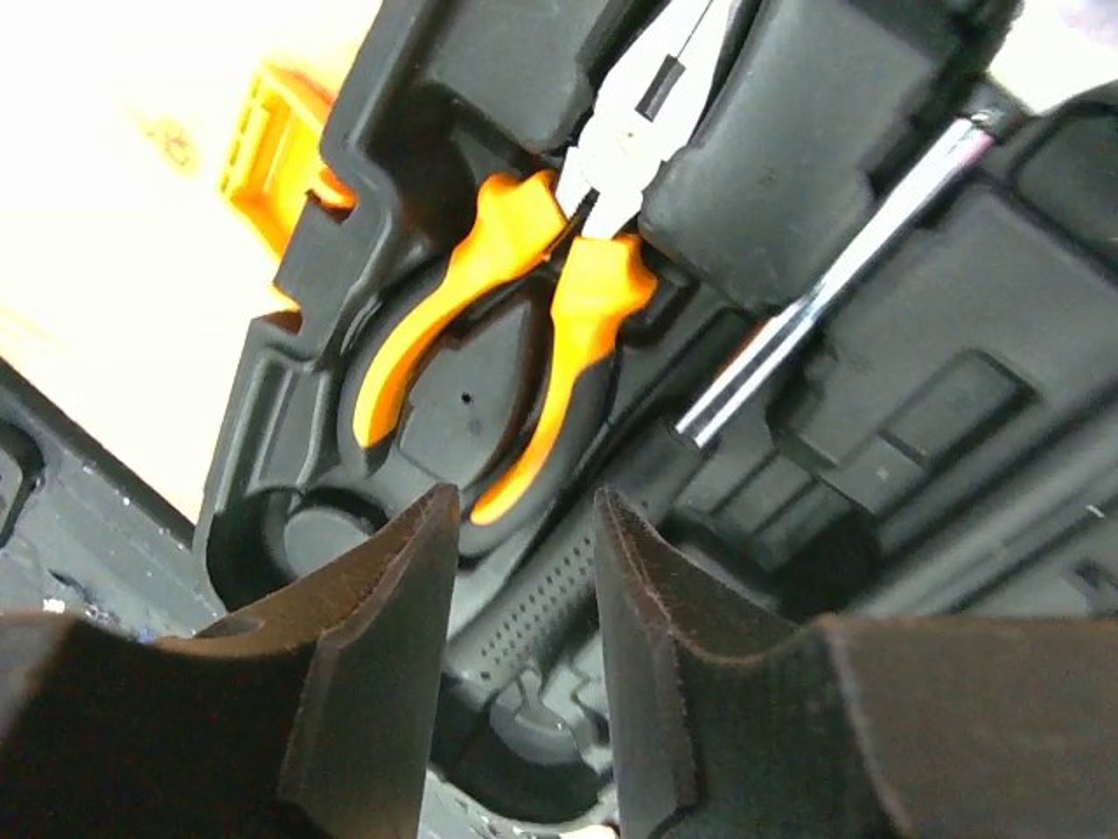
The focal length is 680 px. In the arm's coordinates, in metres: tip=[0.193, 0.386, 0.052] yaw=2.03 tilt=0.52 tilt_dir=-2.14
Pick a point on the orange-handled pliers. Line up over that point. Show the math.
Orange-handled pliers: at (654, 95)
Where the gripper would land: (535, 487)
Error right in the image ≈ 0.022 m
Error up in the image ≈ 0.082 m
Image right, in the arm's axes = (cos(yaw), sin(yaw)) = (cos(2.03), sin(2.03)) = (-0.443, 0.896)
Image up, in the arm's axes = (-sin(yaw), cos(yaw)) = (-0.896, -0.443)
Move = error right · image right + error up · image up = 0.022 · (-0.443, 0.896) + 0.082 · (-0.896, -0.443) = (-0.083, -0.017) m
Goal = tip + move = (0.193, 0.386) + (-0.083, -0.017) = (0.110, 0.369) m
Distance to move = √((-0.083)² + (-0.017)²) = 0.085 m
Lined up before the move (within 0.02 m)? 0.085 ≥ 0.02, so no
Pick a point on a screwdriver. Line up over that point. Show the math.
Screwdriver: at (517, 630)
Where the gripper would land: (535, 487)
Error right in the image ≈ -0.007 m
Error up in the image ≈ -0.049 m
Image right, in the arm's axes = (cos(yaw), sin(yaw)) = (cos(2.03), sin(2.03)) = (-0.443, 0.896)
Image up, in the arm's axes = (-sin(yaw), cos(yaw)) = (-0.896, -0.443)
Move = error right · image right + error up · image up = -0.007 · (-0.443, 0.896) + (-0.049) · (-0.896, -0.443) = (0.047, 0.015) m
Goal = tip + move = (0.193, 0.386) + (0.047, 0.015) = (0.240, 0.401) m
Distance to move = √(0.047² + 0.015²) = 0.049 m
Lined up before the move (within 0.02 m)? 0.049 ≥ 0.02, so no
